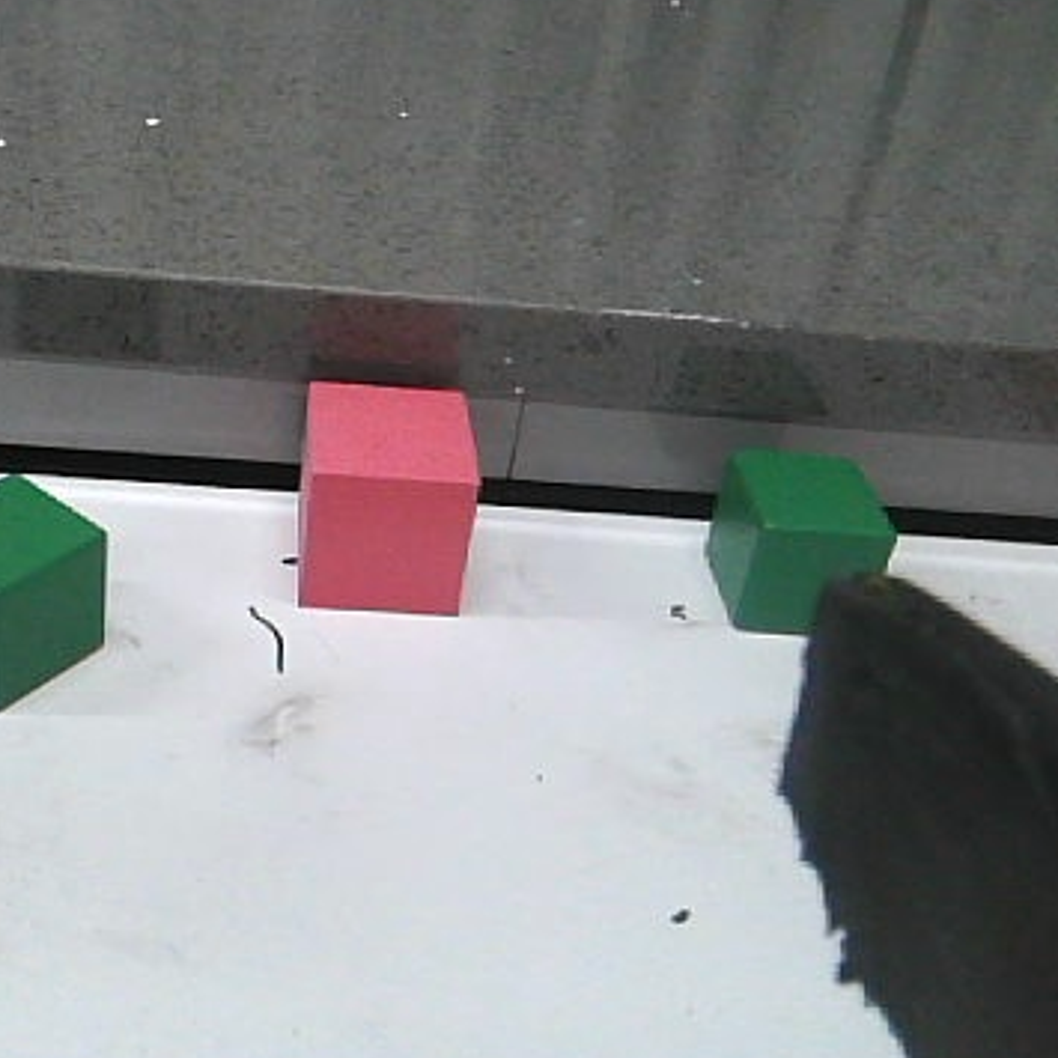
The physical width of the pink cube near column 391, row 472 comes out to 6 cm.
